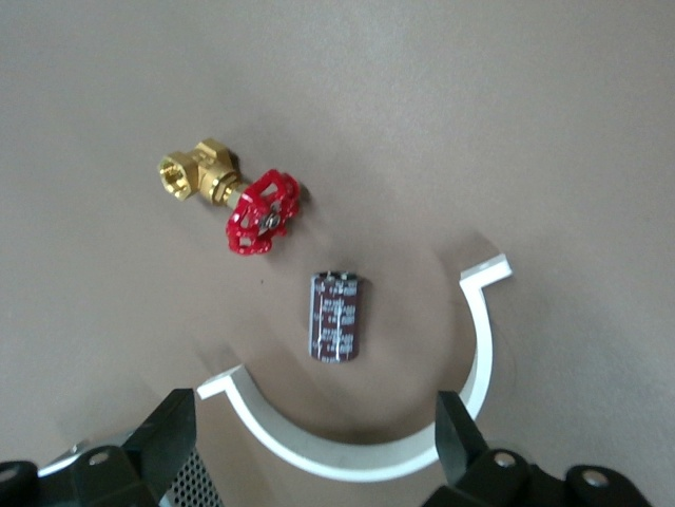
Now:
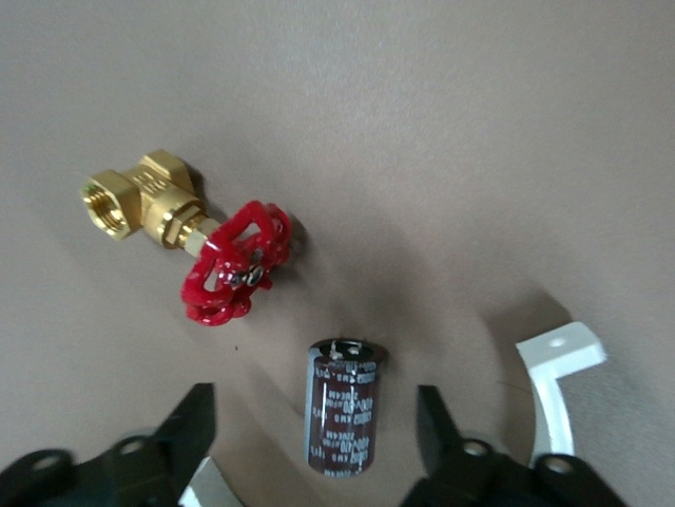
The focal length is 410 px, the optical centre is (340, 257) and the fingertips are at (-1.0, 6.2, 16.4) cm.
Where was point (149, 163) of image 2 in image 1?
[202, 147]
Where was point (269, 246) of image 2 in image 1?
[284, 201]
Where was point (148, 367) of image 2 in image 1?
[199, 294]
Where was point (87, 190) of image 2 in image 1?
[162, 165]
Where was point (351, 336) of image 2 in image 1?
[343, 269]
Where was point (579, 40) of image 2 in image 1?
[497, 55]
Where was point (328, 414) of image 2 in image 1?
[323, 317]
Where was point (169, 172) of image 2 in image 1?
[215, 153]
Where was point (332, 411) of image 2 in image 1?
[326, 314]
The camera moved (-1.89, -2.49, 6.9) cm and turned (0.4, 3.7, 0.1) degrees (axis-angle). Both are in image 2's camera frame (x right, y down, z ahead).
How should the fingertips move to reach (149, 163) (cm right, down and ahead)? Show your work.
In image 1: (202, 147)
Lens distortion: small
Without the rotation = (202, 147) rotated by (-0.4, -3.7, -0.1) degrees = (172, 148)
Shift in x = 172 - 149 = 23 px
Pixels from centre = 172 - 340 = -168 px
Depth = (focal length · move right - pixels from centre · move ahead) / shift = (410 · (-1.89) - (-168) · 6.9) / 23 = (-774.9 - (-1159.2)) / 23 = 384.3 / 23 = 16.7 cm
Right of the camera = (x - centre x) · depth / focal length = (149 - 340) · 16.7 / 410 = -7.8 cm
Down from the camera = (y - centre y) · depth / focal length = (163 - 257) · 16.7 / 410 = -3.8 cm
Offset = (right, down, depth) - fingertips = (-7.8, -3.8, 16.7) - (-1.0, 6.2, 16.4) = (-6.8, -10.0, 0.3) cm
Would closing now pinch that exact spot? no
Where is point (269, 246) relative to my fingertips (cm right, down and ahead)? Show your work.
In image 1: (284, 201)
Lens distortion: small
Without the rotation = (284, 201) rotated by (-0.4, -3.7, -0.1) degrees = (257, 203)
Shift in y = 203 - 246 = -43 px
Pixels from centre = 203 - 257 = -54 px
Depth = (focal length · move down - pixels from centre · move ahead) / shift = (410 · (-2.49) - (-54) · 6.9) / (-43) = (-1020.9 - (-372.6)) / (-43) = -648.3 / (-43) = 15.1 cm
Right of the camera = (x - centre x) · depth / focal length = (269 - 340) · 15.1 / 410 = -2.6 cm
Down from the camera = (y - centre y) · depth / focal length = (246 - 257) · 15.1 / 410 = -0.4 cm
Offset = (right, down, depth) - fingertips = (-2.6, -0.4, 15.1) - (-1.0, 6.2, 16.4) = (-1.6, -6.6, -1.3) cm
Would closing now pinch that exact spot? no
